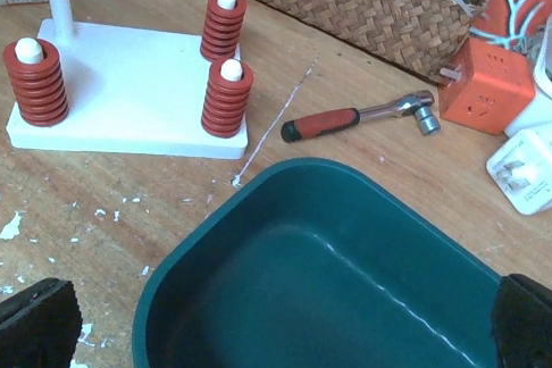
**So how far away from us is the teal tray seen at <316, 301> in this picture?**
approximately 0.274 m

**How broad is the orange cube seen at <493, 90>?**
approximately 0.063 m

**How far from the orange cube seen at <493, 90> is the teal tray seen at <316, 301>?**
approximately 0.242 m

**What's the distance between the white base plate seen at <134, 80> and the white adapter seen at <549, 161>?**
approximately 0.323 m

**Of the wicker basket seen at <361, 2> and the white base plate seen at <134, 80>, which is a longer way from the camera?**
the wicker basket

